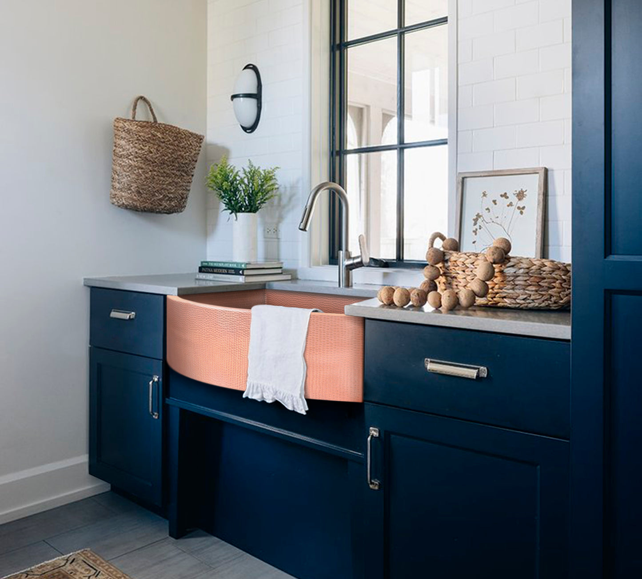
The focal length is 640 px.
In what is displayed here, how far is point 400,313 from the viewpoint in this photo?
162 centimetres

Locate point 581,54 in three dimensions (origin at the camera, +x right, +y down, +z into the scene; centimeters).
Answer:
(52, -47, 128)

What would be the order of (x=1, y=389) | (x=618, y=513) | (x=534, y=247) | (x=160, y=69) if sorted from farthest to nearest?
(x=160, y=69) → (x=1, y=389) → (x=534, y=247) → (x=618, y=513)

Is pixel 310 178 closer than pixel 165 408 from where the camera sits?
No

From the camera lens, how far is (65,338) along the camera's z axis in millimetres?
2730

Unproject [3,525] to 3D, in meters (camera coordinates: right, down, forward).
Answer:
(-1.25, 0.93, 2.50)

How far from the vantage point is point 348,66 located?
9.48ft

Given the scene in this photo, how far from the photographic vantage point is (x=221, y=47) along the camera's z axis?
10.4 feet

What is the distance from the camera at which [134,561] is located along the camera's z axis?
2.21 m

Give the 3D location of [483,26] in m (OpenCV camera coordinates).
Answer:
(0.56, -0.91, 2.20)

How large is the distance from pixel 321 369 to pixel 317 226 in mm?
1243

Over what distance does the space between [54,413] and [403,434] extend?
172cm

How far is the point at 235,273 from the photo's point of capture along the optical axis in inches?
104

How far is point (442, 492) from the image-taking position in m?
1.57

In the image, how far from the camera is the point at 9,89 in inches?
98.6

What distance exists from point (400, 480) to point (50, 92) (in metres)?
2.11

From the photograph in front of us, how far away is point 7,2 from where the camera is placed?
8.16 ft

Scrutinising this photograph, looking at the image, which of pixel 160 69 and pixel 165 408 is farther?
pixel 160 69

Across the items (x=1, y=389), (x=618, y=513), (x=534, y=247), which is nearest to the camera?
(x=618, y=513)

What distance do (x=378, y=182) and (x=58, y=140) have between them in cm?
137

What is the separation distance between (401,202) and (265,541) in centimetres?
144

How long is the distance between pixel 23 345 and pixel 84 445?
532mm
